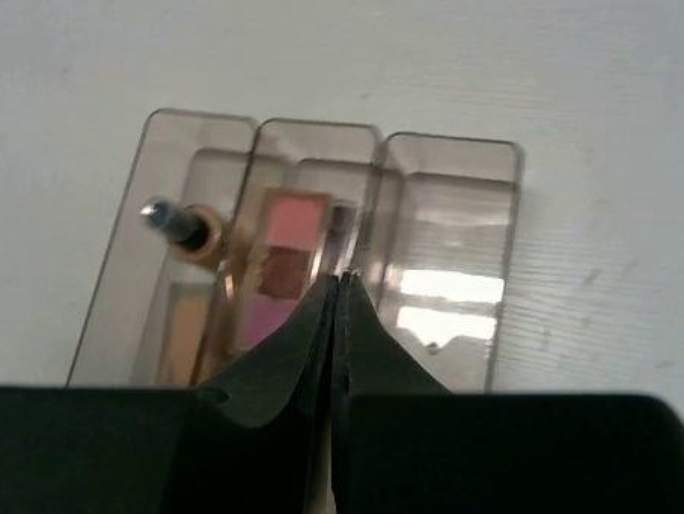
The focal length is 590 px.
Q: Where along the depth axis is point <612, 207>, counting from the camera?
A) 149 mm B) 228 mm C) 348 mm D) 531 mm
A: C)
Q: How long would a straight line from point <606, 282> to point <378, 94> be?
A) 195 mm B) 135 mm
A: A)
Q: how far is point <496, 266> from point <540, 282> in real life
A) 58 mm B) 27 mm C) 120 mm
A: B)
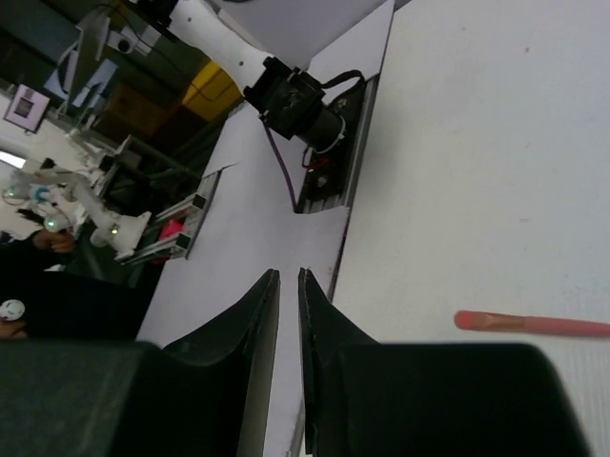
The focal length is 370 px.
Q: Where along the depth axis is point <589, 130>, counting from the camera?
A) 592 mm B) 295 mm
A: B)
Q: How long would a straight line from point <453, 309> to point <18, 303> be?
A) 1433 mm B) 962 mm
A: B)
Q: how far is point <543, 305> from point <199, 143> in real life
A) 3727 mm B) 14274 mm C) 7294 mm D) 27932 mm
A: A)
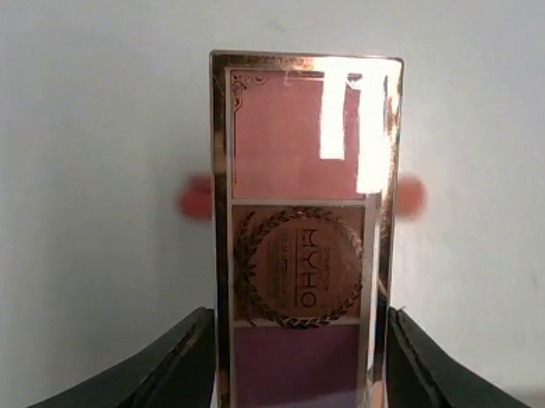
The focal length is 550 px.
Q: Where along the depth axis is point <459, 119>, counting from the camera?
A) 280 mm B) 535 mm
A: A)
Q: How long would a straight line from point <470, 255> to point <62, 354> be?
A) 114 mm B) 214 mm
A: B)
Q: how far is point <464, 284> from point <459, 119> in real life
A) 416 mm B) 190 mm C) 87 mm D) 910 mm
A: C)
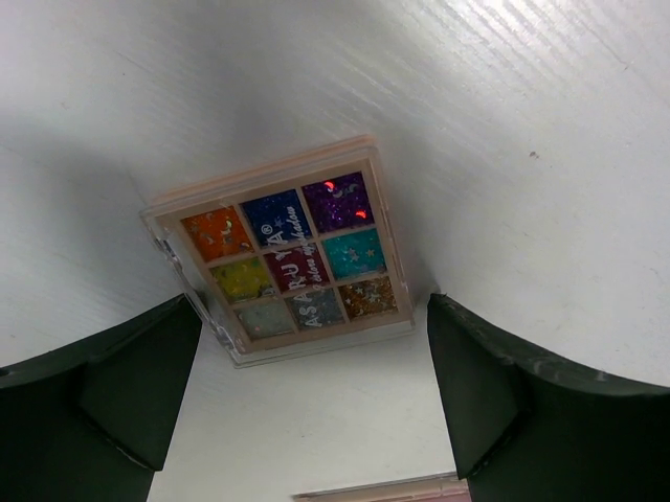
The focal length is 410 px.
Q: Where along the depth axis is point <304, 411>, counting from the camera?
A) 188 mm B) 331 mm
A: A)
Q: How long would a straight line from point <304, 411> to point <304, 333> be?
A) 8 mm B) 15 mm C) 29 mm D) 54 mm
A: D)
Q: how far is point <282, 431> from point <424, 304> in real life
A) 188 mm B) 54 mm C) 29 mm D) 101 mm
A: D)
